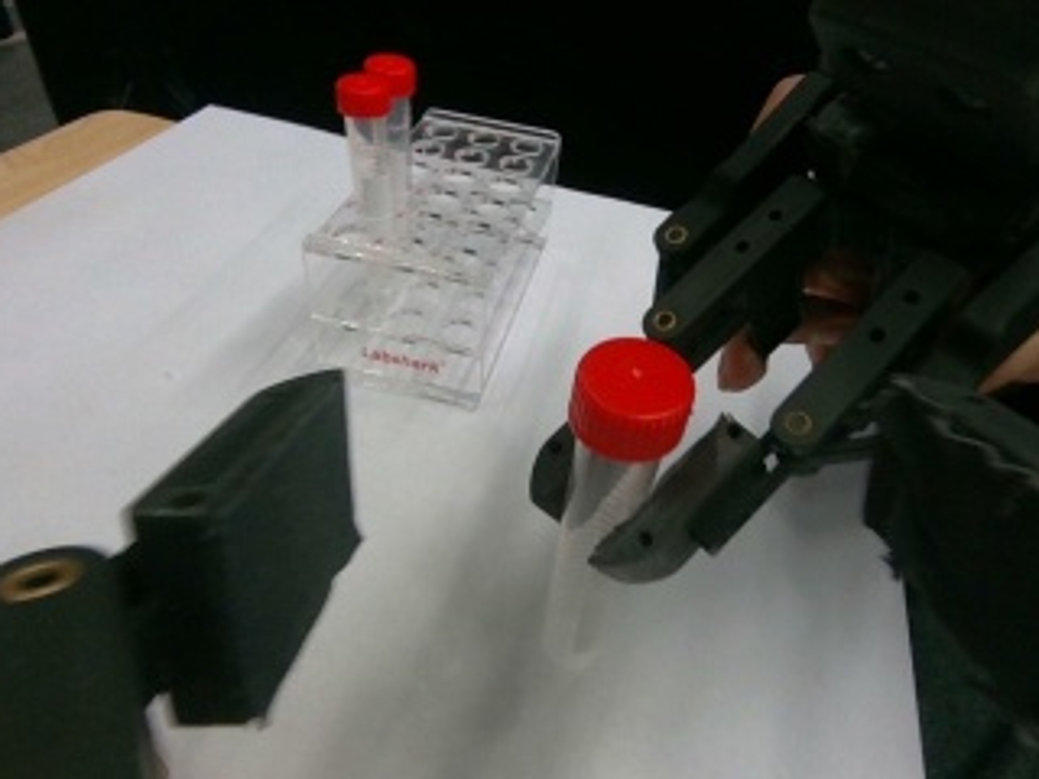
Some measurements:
Query: Exceeds 0.04 metres in width: the red cap located at (634,381)? Return a boolean.
Result: false
Query: Find the distance between the red cap located at (634,381) and the camera. Reply in plain English.
Result: Somewhere near 0.123 metres.
